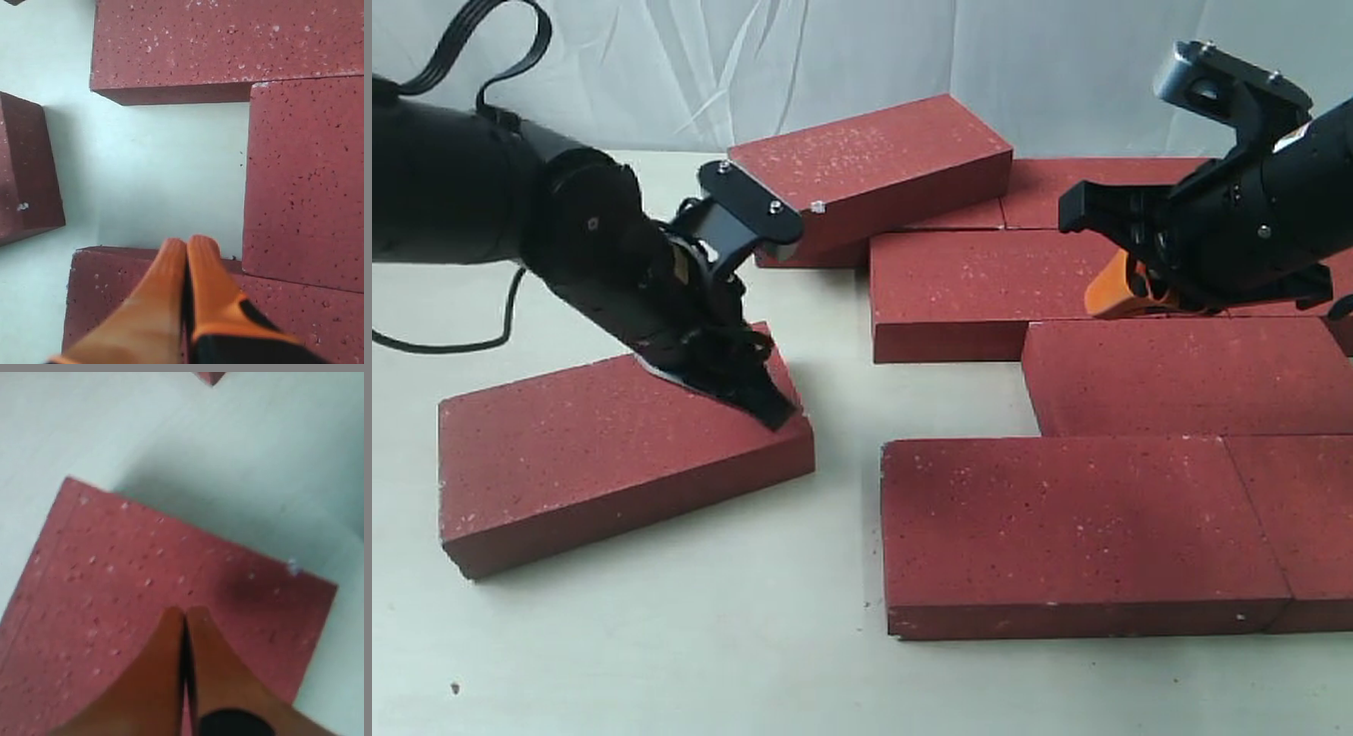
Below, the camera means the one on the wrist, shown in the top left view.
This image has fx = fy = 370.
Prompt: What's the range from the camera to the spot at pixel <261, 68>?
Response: 0.236 m.

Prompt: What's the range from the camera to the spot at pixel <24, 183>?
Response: 0.299 m.

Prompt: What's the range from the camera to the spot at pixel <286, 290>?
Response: 0.214 m.

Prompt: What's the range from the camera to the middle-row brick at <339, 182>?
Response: 0.208 m.

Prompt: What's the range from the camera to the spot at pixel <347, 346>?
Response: 0.201 m.

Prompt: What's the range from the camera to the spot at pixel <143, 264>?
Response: 0.254 m.

